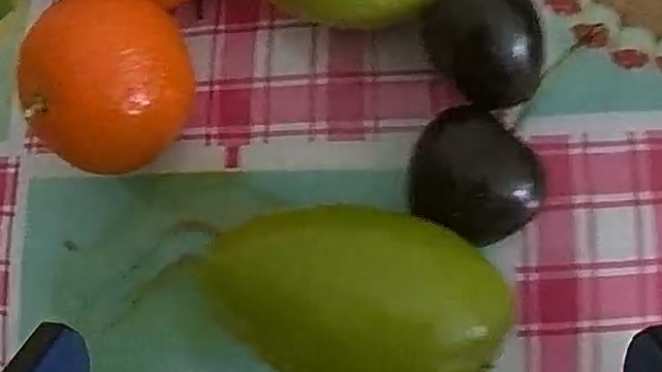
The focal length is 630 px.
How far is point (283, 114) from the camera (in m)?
0.142
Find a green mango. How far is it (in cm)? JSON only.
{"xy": [381, 312], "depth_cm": 10.0}
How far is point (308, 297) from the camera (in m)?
0.103
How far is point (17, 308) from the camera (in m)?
0.140
